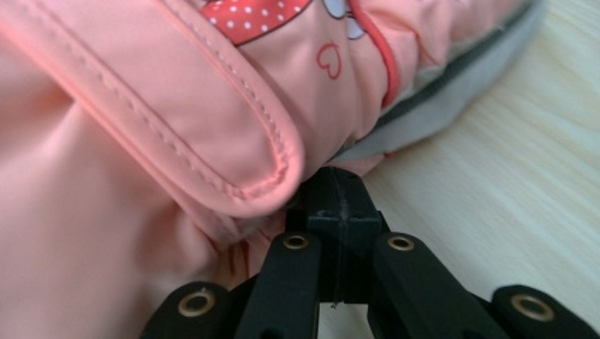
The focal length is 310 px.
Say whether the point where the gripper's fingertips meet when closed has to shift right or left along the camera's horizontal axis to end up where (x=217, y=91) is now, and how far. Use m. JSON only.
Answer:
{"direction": "left", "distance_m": 0.027}

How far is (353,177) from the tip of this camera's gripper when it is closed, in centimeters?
2.2

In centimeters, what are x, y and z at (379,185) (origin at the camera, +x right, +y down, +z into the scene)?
(3.2, 0.7, 12.1)

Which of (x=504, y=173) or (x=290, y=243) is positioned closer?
(x=290, y=243)

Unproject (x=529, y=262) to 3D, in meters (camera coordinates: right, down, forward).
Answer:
(0.079, 0.032, 0.104)

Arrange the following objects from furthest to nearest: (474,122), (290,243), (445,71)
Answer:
(474,122), (445,71), (290,243)

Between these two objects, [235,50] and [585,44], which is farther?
[585,44]

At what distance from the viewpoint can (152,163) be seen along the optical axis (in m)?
0.070

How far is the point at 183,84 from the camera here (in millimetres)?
67

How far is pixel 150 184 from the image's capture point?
2.92 inches

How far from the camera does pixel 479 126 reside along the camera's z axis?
12.4 centimetres

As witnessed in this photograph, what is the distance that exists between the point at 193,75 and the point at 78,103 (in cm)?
2.7

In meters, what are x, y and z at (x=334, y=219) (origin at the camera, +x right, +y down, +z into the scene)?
(0.008, 0.012, 0.073)

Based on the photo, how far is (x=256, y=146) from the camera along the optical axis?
7.2 centimetres

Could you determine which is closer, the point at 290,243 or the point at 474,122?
the point at 290,243

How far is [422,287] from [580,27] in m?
0.146

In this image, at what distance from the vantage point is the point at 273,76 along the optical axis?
0.235ft

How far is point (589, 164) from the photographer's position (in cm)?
11.1

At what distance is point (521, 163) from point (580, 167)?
0.019 m

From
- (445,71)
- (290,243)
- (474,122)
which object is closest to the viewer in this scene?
(290,243)

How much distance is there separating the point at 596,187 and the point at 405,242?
0.299ft

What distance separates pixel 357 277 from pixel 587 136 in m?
0.108

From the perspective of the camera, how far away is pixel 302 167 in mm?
74

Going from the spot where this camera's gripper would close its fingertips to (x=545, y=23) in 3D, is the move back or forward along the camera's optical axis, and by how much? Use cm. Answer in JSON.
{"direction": "forward", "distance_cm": 2.1}

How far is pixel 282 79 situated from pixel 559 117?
0.377ft

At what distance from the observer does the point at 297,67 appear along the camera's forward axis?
0.073 meters

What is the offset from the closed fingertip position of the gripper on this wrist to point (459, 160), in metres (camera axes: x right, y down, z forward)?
(0.054, -0.010, 0.008)
